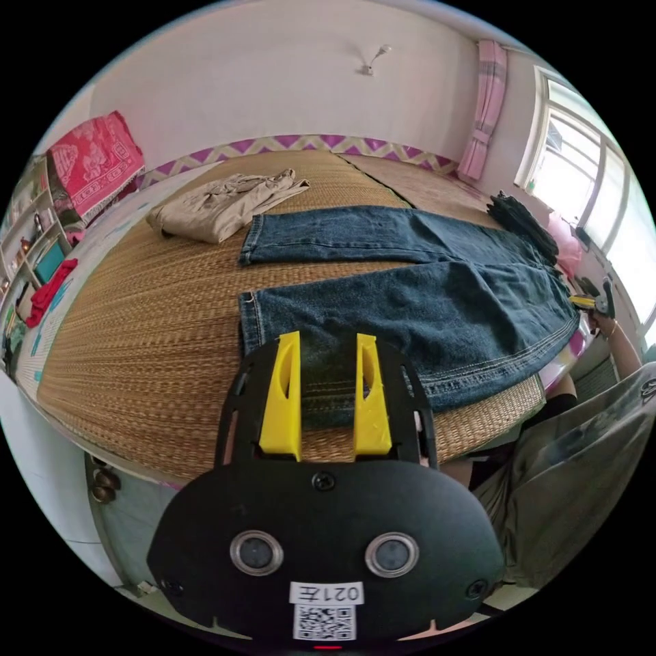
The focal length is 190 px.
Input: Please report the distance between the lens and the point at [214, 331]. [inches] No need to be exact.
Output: 10
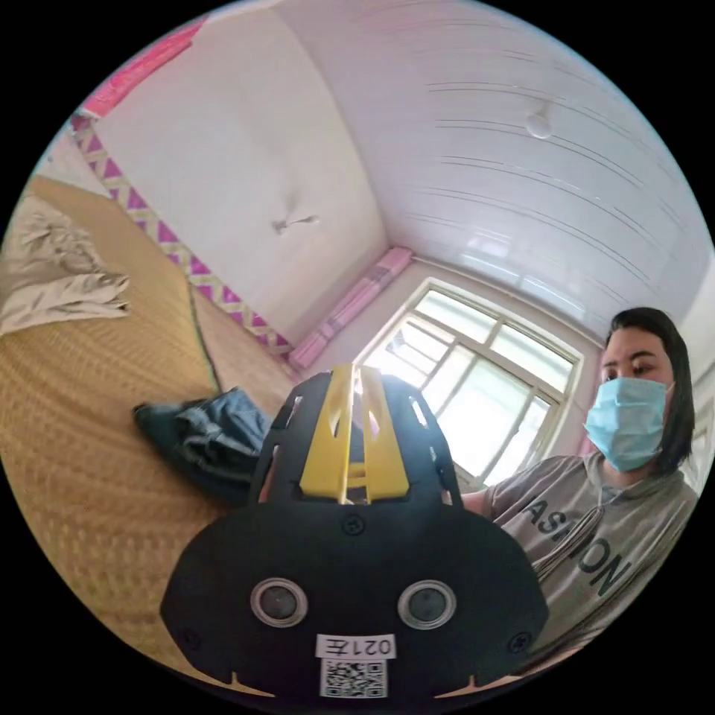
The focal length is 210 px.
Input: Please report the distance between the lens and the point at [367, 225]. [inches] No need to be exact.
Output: 108
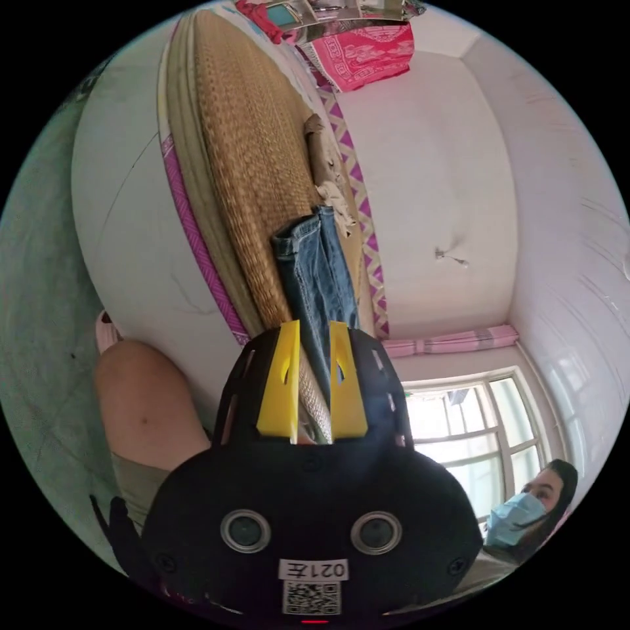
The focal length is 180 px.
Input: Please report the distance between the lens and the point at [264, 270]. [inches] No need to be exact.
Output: 8
